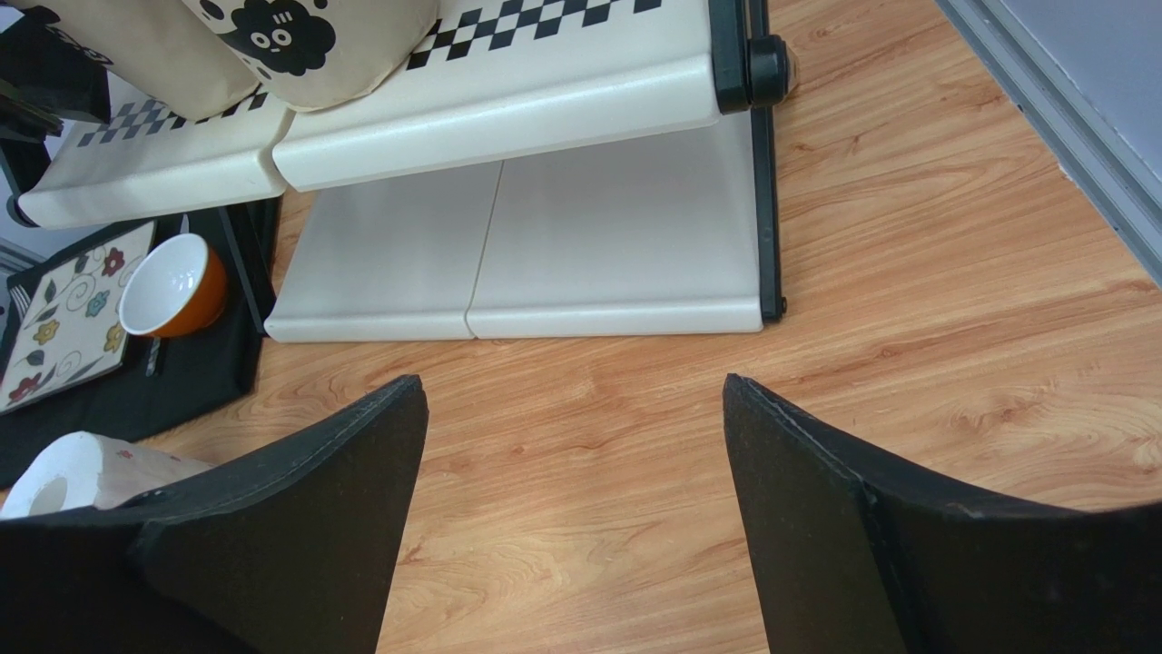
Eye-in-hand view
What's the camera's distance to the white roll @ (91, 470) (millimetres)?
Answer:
428
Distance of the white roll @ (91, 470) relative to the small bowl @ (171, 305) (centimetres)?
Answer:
23.8
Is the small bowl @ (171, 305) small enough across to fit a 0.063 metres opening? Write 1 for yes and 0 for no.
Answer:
0
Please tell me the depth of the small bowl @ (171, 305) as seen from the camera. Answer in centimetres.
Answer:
61.6
